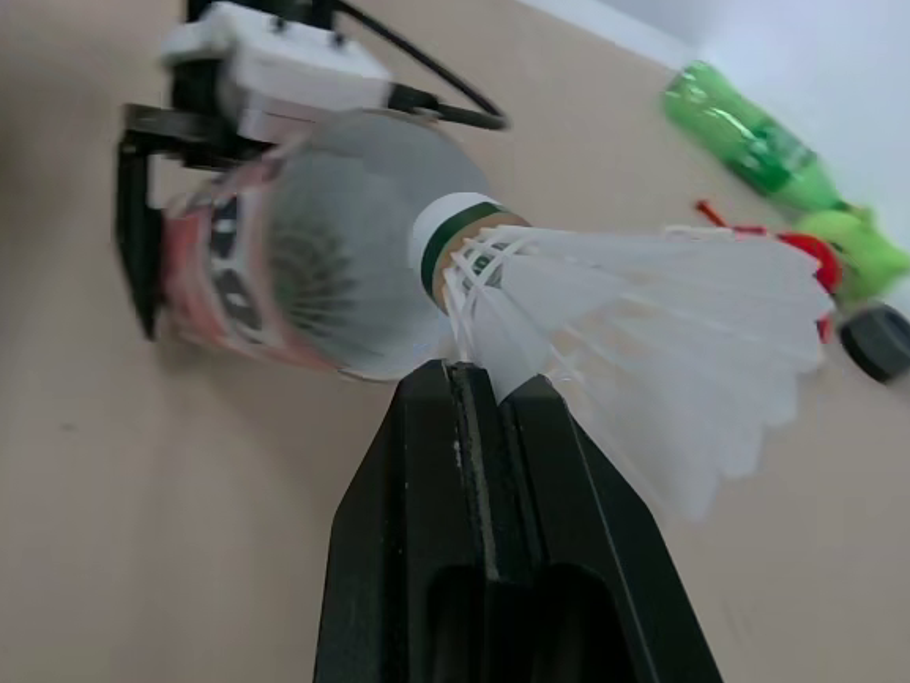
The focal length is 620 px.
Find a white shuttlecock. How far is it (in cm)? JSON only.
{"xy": [653, 306], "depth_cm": 9.7}
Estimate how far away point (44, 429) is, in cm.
21.5
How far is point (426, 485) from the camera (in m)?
0.06
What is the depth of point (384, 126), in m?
0.14
